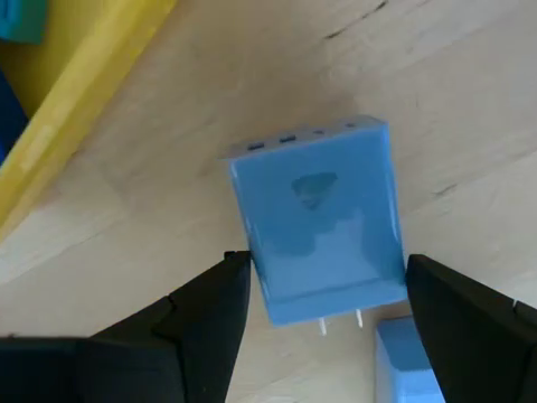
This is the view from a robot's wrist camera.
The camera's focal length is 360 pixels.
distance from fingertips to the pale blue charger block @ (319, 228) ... 0.013 m
